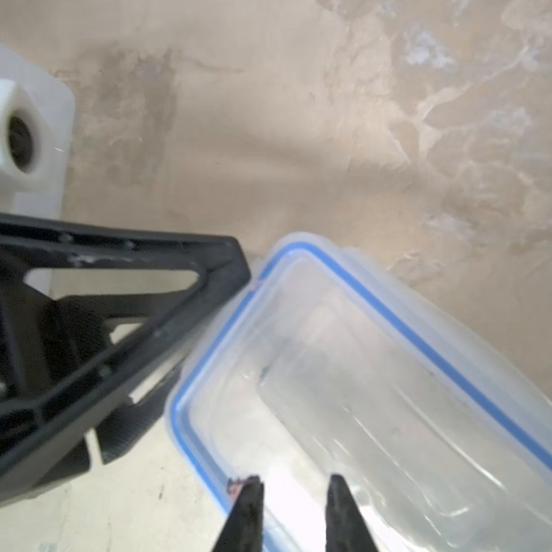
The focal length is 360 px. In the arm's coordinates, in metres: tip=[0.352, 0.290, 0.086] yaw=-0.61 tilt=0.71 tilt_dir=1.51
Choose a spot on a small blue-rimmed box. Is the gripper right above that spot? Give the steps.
Small blue-rimmed box: at (399, 425)
Going straight down, the gripper lands at: (361, 443)
Gap right in the picture ≈ 0.017 m
Gap up in the picture ≈ 0.009 m
Picture right, in the arm's axes = (cos(yaw), sin(yaw)) = (cos(-0.61), sin(-0.61)) = (0.820, -0.573)
Picture up, in the arm's axes = (-sin(yaw), cos(yaw)) = (0.573, 0.820)
Move = gap right × picture right + gap up × picture up = 0.017 × (0.820, -0.573) + 0.009 × (0.573, 0.820) = (0.019, -0.002) m
Target = tip + move = (0.352, 0.290) + (0.019, -0.002) = (0.371, 0.288) m
Length of the move = √(0.019² + (-0.002)²) = 0.019 m
Lined up (within 0.02 m)? 0.019 < 0.02, so yes
